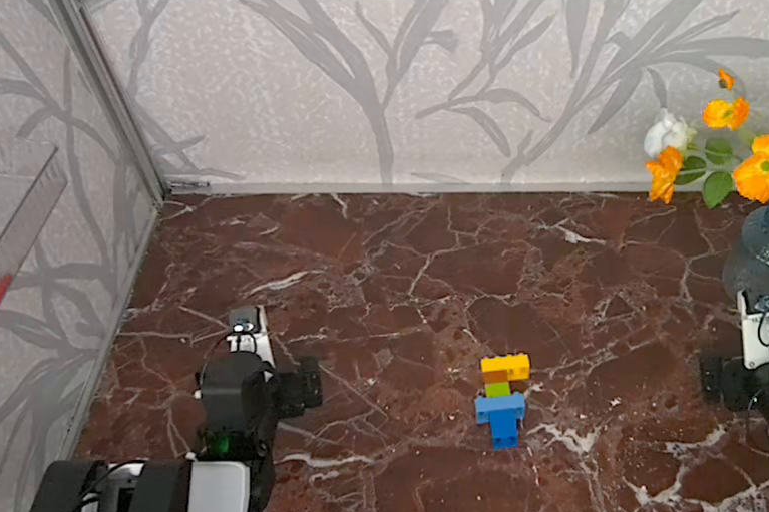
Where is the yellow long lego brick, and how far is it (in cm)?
(514, 367), 99.4 cm
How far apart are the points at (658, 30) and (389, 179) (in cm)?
49.9
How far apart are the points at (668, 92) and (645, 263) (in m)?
0.27
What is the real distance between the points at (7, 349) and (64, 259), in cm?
15.8
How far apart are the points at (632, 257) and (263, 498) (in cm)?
66.3
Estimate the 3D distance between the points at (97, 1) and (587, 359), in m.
0.83
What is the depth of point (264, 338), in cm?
84.9
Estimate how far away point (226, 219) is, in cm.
119.3
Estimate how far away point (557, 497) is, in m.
0.90
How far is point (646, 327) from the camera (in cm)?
106.3
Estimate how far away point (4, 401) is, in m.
0.89
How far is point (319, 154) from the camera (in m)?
1.23
